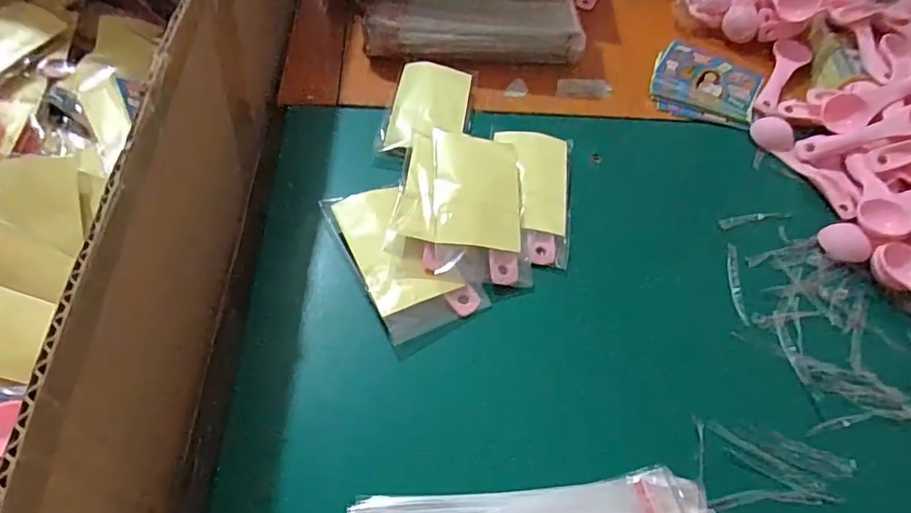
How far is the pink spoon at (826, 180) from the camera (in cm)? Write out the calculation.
Edges: (752, 122), (855, 212)
Physical span parallel to the image plane ≈ 11.5 cm
Span in the image = √((855 − 752)² + (212 − 122)²) = 137 px
Focal length ≈ 550 px
Depth = focal length × physical span / span in the image = 550 × 11.5 / 137 = 46.2 cm
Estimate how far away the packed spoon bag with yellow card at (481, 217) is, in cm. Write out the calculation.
Edges: (484, 139), (492, 283)
Physical span parallel to the image plane ≈ 10.2 cm
Span in the image = √((492 − 484)² + (283 − 139)²) = 144 px
Depth = focal length × physical span / span in the image = 550 × 10.2 / 144 = 39.0 cm
